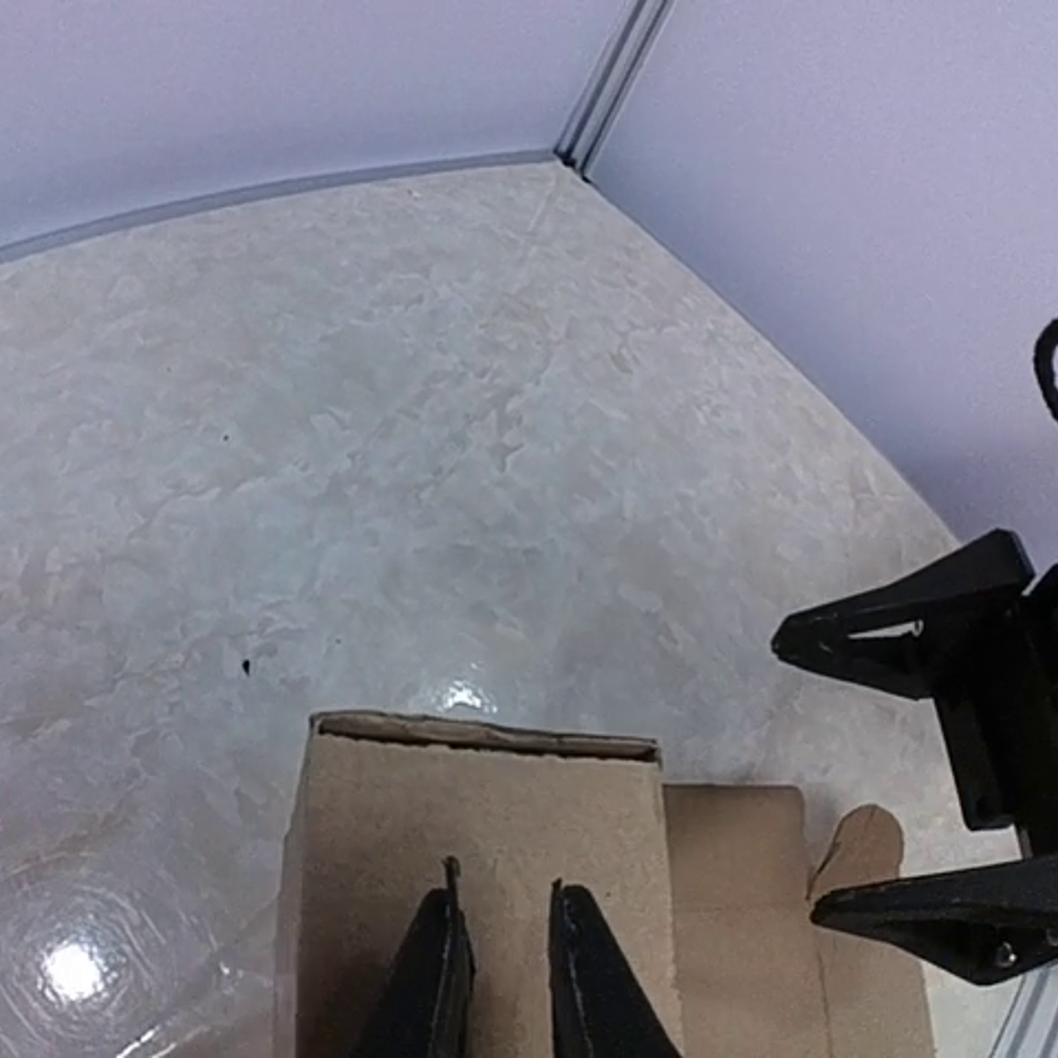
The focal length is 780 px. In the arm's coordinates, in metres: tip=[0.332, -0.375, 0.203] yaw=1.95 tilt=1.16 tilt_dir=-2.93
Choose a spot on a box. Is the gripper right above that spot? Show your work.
Box: pixel (532, 810)
Going straight down, the gripper lands at: (480, 928)
Offset right in the picture ≈ 0.009 m
Offset up in the picture ≈ 0.019 m
Picture right, in the arm's axes = (cos(yaw), sin(yaw)) = (cos(1.95), sin(1.95)) = (-0.370, 0.929)
Picture up, in the arm's axes = (-sin(yaw), cos(yaw)) = (-0.929, -0.370)
Move = offset right × picture right + offset up × picture up = 0.009 × (-0.370, 0.929) + 0.019 × (-0.929, -0.370) = (-0.021, 0.001) m
Target = tip + move = (0.332, -0.375) + (-0.021, 0.001) = (0.311, -0.374) m
Length of the move = √((-0.021)² + 0.001²) = 0.021 m
Lined up (within 0.02 m)? 0.021 ≥ 0.02, so no
